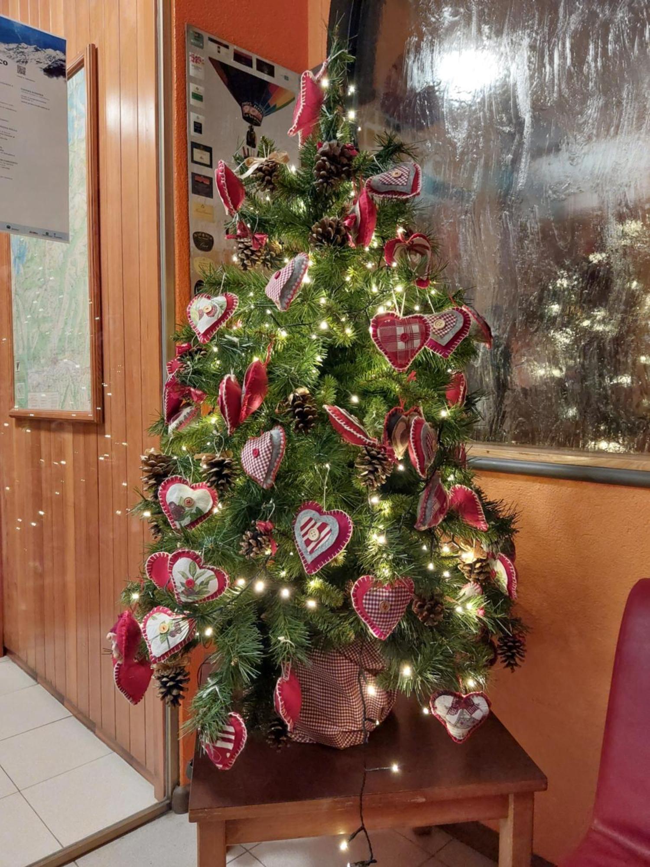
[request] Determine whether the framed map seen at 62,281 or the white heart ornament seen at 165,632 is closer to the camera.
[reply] the white heart ornament
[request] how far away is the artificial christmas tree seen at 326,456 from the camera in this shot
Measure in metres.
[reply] 1.13 meters
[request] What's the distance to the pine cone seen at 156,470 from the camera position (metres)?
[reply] 1.21 meters
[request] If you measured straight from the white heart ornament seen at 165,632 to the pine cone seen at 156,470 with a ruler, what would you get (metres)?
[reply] 0.24 meters
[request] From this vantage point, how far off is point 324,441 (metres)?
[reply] 1.15 meters
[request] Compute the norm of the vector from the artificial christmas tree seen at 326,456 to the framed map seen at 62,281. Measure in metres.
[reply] 0.86 meters
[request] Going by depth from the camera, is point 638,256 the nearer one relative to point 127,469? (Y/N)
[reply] Y
